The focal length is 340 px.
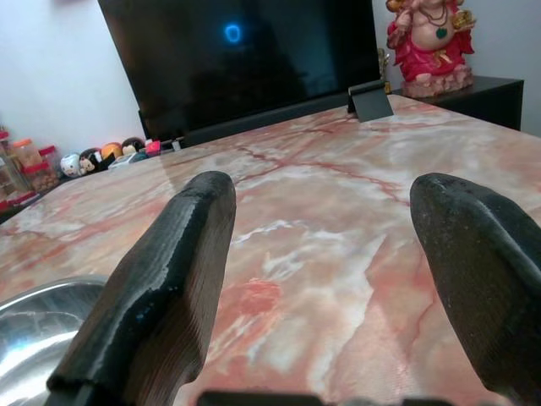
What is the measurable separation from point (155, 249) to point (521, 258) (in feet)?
0.210

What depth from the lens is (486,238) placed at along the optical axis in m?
0.065

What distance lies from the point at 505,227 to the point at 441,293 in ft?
0.095

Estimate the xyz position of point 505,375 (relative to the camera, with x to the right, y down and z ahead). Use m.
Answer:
(0.044, 0.033, 0.063)

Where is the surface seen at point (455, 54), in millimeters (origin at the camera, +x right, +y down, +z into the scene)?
(739, -573, 1343)

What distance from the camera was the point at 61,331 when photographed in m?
0.252

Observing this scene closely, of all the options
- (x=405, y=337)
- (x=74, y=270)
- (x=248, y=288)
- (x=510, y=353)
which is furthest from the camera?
(x=74, y=270)

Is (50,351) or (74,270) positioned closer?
(50,351)

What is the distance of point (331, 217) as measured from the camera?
13.63 inches

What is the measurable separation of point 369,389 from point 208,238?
0.509 feet

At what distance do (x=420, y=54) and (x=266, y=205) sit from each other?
1.246 meters

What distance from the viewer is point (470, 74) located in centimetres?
134.3

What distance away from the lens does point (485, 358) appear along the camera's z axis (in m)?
0.068

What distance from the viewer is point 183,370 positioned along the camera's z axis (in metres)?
0.064

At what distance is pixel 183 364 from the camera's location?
0.063 metres

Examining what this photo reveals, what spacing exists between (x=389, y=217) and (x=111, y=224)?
394mm

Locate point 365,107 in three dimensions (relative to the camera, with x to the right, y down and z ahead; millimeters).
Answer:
(187, -177, 660)

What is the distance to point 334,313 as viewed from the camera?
0.752 ft

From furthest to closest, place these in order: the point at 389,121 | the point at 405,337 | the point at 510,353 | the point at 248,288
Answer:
1. the point at 389,121
2. the point at 248,288
3. the point at 405,337
4. the point at 510,353

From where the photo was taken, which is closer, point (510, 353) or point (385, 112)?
point (510, 353)

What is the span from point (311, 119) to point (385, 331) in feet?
2.099

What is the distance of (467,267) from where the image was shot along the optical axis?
7.2 centimetres

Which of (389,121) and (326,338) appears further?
(389,121)
